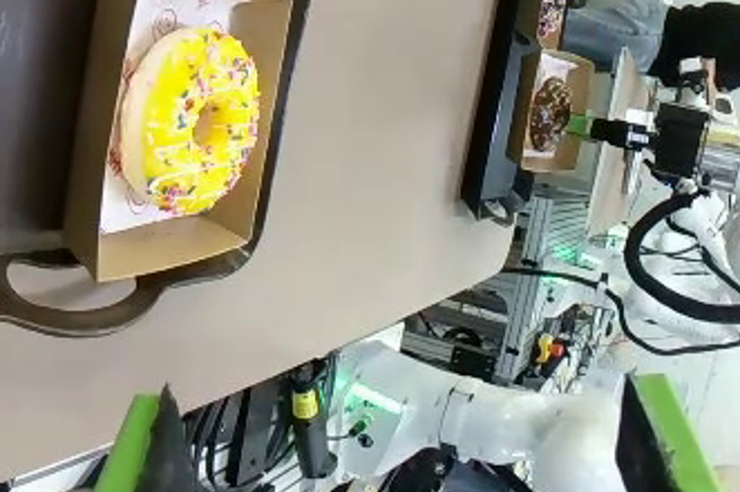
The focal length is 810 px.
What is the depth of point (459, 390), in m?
1.12
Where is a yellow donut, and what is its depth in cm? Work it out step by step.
Position in the image: (193, 92)
Edges: (188, 27), (188, 213)
Size in the image = 213 - 27 = 186 px
True size ≈ 9.3 cm
Depth = focal length * true size / size in the image = 810 * 9.3 / 186 = 40.5 cm
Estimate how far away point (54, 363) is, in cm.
36.6
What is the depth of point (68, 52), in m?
0.34
